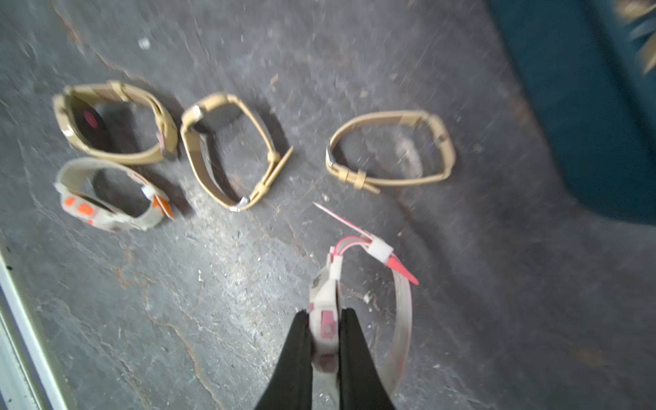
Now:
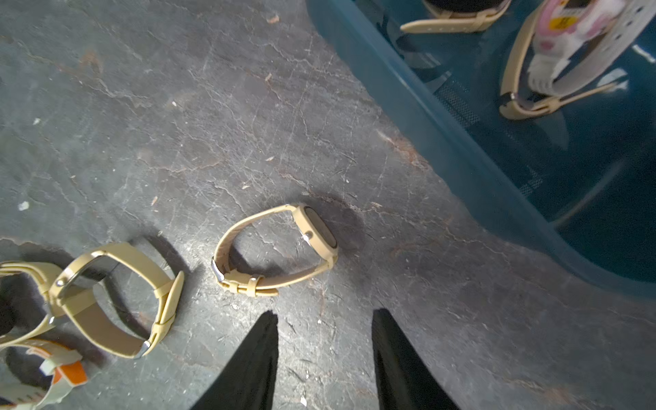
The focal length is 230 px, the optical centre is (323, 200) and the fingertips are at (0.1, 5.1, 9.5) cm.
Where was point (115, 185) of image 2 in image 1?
[240, 53]
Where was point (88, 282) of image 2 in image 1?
[197, 130]
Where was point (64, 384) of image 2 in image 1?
[158, 212]
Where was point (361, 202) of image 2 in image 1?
[467, 141]
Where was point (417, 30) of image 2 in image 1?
out of view
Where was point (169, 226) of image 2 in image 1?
[282, 107]
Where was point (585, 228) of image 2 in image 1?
out of view
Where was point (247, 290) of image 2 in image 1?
[356, 179]
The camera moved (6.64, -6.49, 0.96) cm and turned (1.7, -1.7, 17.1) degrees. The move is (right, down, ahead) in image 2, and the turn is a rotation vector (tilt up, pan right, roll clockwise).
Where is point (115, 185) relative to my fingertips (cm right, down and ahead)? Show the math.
Match in image 1: (240, 53)
Lens distortion: small
Without the rotation = (240, 53) rotated by (-1.7, 1.7, -17.1) degrees = (212, 93)
Parallax in x = 212 - 115 = 97 px
Pixels from centre = 212 - 323 = -111 px
Depth = (focal length * move right - pixels from centre * move ahead) / parallax = (230 * 6.64 - (-111) * 0.96) / 97 = (1527.2 - (-106.56)) / 97 = 1633.76 / 97 = 16.8 cm
Right of the camera = (x - centre x) * depth / focal length = (115 - 323) * 16.8 / 230 = -15.2 cm
Down from the camera = (y - centre y) * depth / focal length = (185 - 200) * 16.8 / 230 = -1.1 cm
From the fingertips = (right, down, depth) - fingertips = (-15.2, -1.1, 16.8) - (0.1, 5.1, 9.5) = (-15.3, -6.2, 7.3) cm
Is that point where the fingertips would close? no
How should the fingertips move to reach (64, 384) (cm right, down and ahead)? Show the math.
Match in image 1: (158, 212)
Lens distortion: small, but non-square pixels can throw off triangulation
Estimated depth ~ 14.6 cm
Right of the camera ~ -16.4 cm
Down from the camera ~ 10.9 cm
From the fingertips = (right, down, depth) - fingertips = (-16.4, 10.9, 14.6) - (0.1, 5.1, 9.5) = (-16.5, 5.8, 5.1) cm
Is that point where the fingertips would close? no
